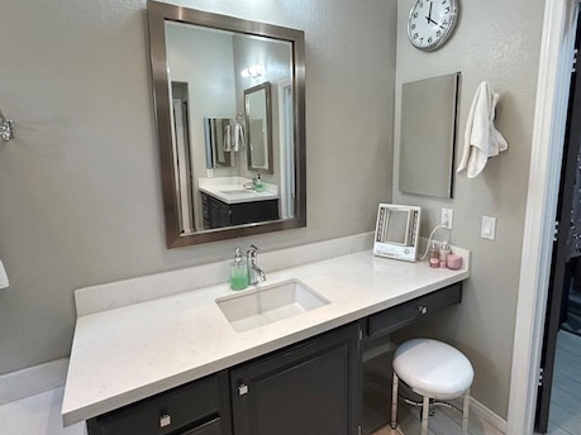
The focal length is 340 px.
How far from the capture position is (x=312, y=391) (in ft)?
4.85

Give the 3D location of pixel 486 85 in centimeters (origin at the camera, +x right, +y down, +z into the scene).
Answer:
(96, -65, 152)

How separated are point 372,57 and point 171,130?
132cm

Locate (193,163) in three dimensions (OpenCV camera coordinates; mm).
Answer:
(-460, -265, 1641)

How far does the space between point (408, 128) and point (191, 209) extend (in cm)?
141

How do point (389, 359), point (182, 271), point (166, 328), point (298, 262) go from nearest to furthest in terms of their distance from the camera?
point (166, 328)
point (182, 271)
point (298, 262)
point (389, 359)

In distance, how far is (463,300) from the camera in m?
1.92

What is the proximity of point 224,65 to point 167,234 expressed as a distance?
87 centimetres

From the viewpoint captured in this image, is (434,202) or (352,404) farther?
(434,202)

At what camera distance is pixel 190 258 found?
1.74m

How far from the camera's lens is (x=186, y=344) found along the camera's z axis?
1.29m

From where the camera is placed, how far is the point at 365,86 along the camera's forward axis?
204 centimetres

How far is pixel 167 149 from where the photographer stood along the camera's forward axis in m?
1.56

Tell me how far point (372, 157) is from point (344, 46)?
71cm

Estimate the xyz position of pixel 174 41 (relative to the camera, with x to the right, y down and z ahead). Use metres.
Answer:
(-0.52, -0.80, 1.51)

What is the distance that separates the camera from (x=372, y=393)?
7.21ft

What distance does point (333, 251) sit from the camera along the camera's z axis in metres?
2.14

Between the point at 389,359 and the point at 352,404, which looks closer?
the point at 352,404

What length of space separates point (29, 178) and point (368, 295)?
1.49 metres

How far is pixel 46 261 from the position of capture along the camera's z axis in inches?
57.0

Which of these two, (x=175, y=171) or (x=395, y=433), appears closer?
(x=175, y=171)

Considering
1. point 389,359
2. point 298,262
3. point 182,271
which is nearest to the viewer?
point 182,271

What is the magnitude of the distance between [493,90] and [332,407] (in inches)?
67.7
